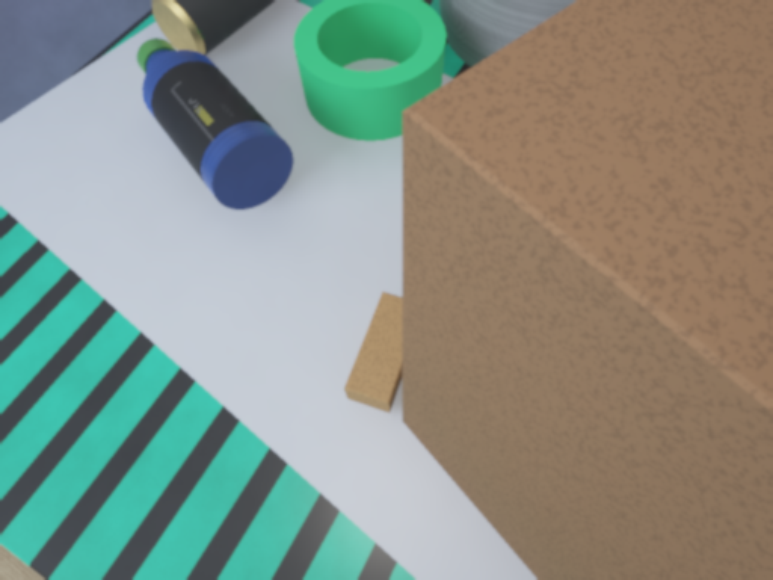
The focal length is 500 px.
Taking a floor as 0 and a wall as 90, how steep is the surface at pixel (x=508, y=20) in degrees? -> 84
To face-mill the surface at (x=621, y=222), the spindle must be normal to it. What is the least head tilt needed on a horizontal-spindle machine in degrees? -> 90
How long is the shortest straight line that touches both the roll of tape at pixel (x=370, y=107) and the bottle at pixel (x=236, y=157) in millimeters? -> 42
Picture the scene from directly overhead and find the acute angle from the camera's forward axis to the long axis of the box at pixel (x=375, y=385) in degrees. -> 22
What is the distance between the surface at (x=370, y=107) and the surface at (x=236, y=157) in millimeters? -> 102
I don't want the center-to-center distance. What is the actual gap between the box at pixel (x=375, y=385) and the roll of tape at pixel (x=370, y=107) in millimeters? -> 139
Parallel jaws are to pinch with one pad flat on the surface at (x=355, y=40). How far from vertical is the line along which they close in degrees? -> 90
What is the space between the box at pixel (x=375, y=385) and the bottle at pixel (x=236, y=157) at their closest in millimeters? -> 116
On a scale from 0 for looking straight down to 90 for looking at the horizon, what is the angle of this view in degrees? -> 28
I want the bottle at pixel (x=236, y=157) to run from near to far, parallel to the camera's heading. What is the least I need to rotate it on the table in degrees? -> 34
